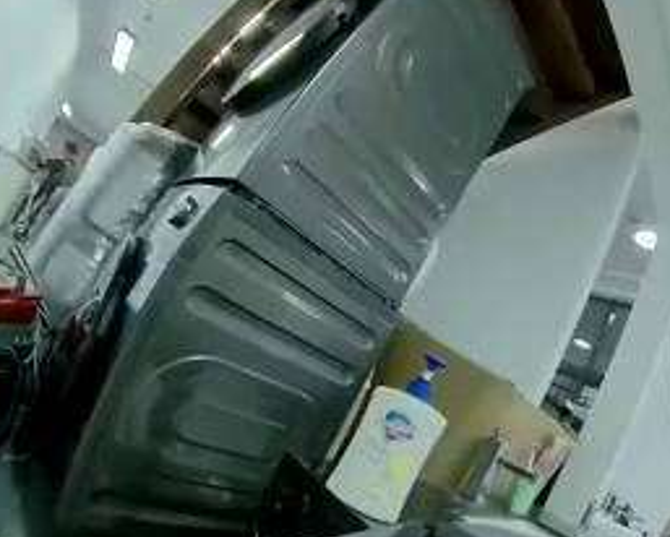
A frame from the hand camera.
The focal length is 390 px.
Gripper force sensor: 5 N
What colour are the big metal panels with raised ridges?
Grey
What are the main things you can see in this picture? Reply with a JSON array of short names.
["stacked grey metal appliances", "pump bottle", "plastic-wrapped bundle", "white wall panel", "ceiling lights"]
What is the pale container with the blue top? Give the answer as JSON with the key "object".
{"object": "pump bottle"}
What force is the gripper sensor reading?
The gripper force sensor reads 5 N.
Which is further into the scene, the spot at (650, 76) or the point near (405, 444)? Tell me briefly.
That's the spot at (650, 76).
how far away is the spot at (168, 275) from the camera in this shot
(Unit: centimetres) Tell me briefly.
The depth is 65.0 cm.
